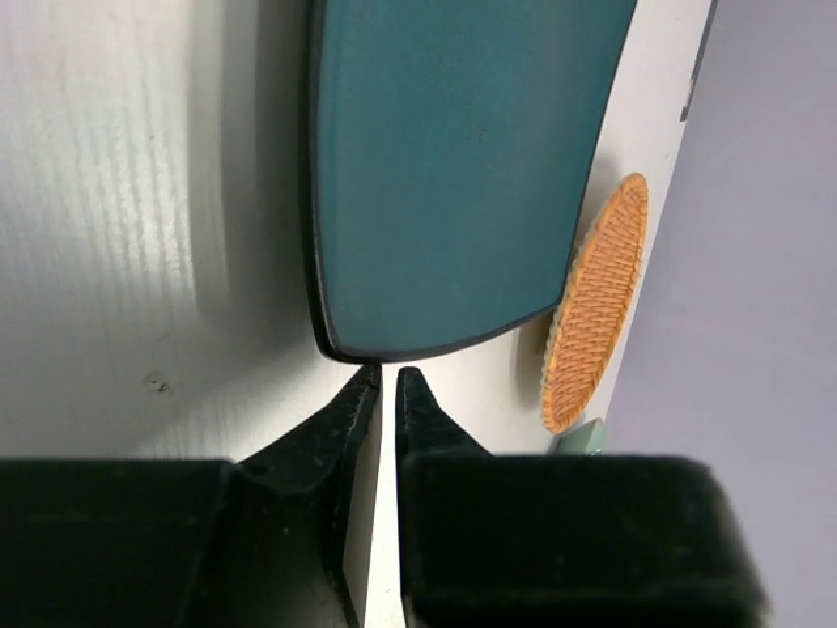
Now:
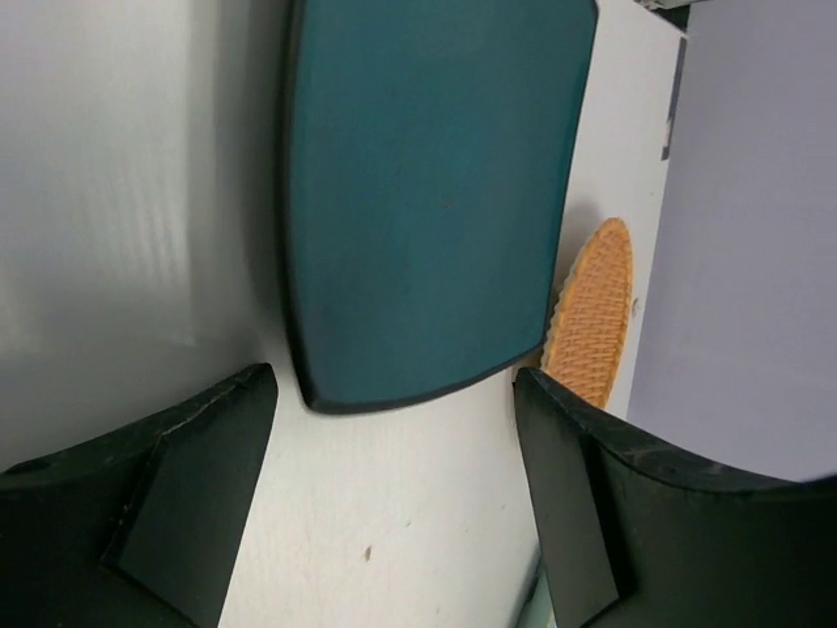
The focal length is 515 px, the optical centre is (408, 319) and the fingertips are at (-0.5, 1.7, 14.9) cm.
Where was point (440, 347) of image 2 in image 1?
[459, 290]
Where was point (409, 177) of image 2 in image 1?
[447, 89]
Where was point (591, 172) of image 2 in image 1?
[617, 124]
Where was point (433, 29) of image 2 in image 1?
out of view
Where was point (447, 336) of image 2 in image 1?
[468, 280]
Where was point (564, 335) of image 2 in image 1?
[574, 295]
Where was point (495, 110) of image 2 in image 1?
[538, 29]
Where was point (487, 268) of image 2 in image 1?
[513, 210]
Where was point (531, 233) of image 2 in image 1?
[559, 177]
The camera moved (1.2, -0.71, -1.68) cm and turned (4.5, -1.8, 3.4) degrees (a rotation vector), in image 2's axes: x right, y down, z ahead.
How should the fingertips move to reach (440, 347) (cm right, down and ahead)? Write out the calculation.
Match in image 1: (459, 290)
Lens distortion: small
Corrected for the turn = (459, 290) rotated by (-4.5, 1.8, -3.4) degrees = (475, 327)
Shift in x = 475 − 440 = 35 px
Pixels from centre = 475 − 408 = 67 px
Depth = (focal length × move right − pixels from centre × move ahead) / shift = (515 × 1.2 − 67 × (-1.68)) / 35 = (618 − (-112.56)) / 35 = 730.56 / 35 = 20.9 cm
Right of the camera = (x − centre x) × depth / focal length = (440 − 408) × 20.9 / 515 = 1.3 cm
Down from the camera = (y − centre y) × depth / focal length = (347 − 319) × 20.9 / 515 = 1.1 cm
From the fingertips = (right, down, depth) − fingertips = (1.3, 1.1, 20.9) − (-0.5, 1.7, 14.9) = (1.8, -0.6, 6.0) cm
Would closing now pinch that exact spot? no
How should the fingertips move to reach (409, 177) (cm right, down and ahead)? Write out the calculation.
Match in image 1: (447, 89)
Lens distortion: small
Corrected for the turn = (447, 89) rotated by (-4.5, 1.8, -3.4) degrees = (450, 133)
Shift in y = 133 − 177 = -44 px
Pixels from centre = 133 − 319 = -186 px
Depth = (focal length × move down − pixels from centre × move ahead) / shift = (515 × (-0.71) − (-186) × (-1.68)) / (-44) = (-365.65 − 312.48) / (-44) = -678.13 / (-44) = 15.4 cm
Right of the camera = (x − centre x) × depth / focal length = (409 − 408) × 15.4 / 515 = 0.0 cm
Down from the camera = (y − centre y) × depth / focal length = (177 − 319) × 15.4 / 515 = -4.2 cm
From the fingertips = (right, down, depth) − fingertips = (0.0, -4.2, 15.4) − (-0.5, 1.7, 14.9) = (0.5, -5.9, 0.5) cm
Would closing now pinch that exact spot? no
